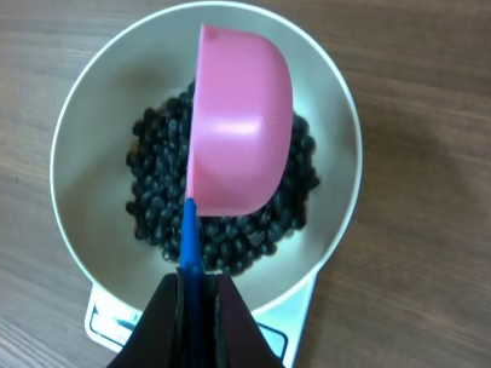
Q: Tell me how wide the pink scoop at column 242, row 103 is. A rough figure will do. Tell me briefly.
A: Close to 3 cm.
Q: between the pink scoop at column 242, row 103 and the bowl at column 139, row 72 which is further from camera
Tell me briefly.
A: Probably the bowl.
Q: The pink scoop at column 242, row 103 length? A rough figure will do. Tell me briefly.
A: Looks like 6 cm.
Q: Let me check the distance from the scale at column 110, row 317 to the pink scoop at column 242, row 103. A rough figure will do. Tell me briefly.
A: Just about 23 cm.
